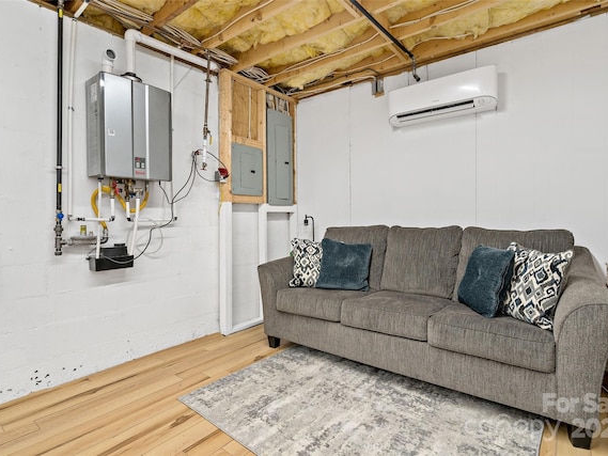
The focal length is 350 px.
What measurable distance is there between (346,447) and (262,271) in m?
1.50

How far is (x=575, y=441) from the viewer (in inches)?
62.8

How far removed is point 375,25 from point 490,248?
1766 millimetres

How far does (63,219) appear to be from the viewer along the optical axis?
7.64 ft

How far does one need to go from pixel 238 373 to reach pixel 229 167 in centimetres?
184

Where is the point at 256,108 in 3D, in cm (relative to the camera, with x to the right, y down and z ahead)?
(-49, -125, 362)

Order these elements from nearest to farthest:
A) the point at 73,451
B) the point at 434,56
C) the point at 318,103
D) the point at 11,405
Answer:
the point at 73,451, the point at 11,405, the point at 434,56, the point at 318,103

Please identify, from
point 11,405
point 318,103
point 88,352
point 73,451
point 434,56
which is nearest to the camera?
point 73,451

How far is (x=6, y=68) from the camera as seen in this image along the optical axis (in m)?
2.13

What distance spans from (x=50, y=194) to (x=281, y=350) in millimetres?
1974

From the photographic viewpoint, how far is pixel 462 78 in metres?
2.66

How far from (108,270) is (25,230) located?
0.57 metres

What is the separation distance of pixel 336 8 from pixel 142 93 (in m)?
1.51

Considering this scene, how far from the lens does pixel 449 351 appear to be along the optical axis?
197 cm

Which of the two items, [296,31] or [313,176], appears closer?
[296,31]

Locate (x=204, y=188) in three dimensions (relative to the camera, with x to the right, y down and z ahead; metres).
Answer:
(-0.91, -0.36, 3.20)

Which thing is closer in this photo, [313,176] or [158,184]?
[158,184]

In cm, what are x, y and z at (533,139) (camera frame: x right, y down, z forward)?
(177, -68, 262)

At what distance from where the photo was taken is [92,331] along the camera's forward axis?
2.47 metres

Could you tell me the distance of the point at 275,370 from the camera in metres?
2.44

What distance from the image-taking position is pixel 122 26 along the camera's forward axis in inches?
105

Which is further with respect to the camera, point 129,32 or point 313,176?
point 313,176

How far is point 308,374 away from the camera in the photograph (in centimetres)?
236
